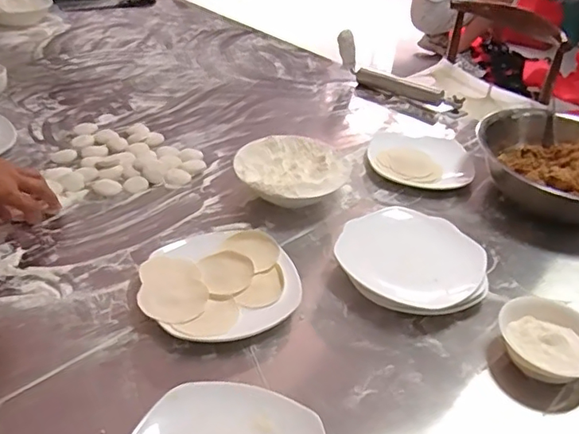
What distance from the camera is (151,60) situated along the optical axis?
1.231 meters

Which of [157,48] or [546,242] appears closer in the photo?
[546,242]

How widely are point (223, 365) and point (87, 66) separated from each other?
84.4cm

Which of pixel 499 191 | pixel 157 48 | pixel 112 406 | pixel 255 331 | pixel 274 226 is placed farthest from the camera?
pixel 157 48

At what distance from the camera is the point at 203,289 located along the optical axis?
640 mm

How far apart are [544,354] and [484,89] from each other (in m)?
1.025

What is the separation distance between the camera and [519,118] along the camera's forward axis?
3.014 ft

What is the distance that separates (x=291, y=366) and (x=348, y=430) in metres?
0.094

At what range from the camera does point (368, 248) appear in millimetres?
672

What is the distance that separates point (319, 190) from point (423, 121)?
45.0cm

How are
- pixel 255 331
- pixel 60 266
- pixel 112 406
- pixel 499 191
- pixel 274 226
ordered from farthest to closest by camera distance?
pixel 499 191 → pixel 274 226 → pixel 60 266 → pixel 255 331 → pixel 112 406

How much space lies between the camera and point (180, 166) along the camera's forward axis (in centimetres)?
86.5

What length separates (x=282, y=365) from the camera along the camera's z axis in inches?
23.52

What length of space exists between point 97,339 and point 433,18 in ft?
8.317

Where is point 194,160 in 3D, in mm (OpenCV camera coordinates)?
(-155, -92, 883)

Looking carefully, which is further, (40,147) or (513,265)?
(40,147)

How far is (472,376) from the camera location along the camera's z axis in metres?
0.585

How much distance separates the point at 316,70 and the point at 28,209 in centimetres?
74.8

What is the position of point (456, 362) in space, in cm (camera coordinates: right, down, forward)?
(18.7, 16.2, 60.0)

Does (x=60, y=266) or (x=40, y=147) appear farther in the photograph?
(x=40, y=147)

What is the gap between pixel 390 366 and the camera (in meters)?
0.590

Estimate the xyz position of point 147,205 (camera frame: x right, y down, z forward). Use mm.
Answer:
(-207, -17, 792)

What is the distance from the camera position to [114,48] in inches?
50.07
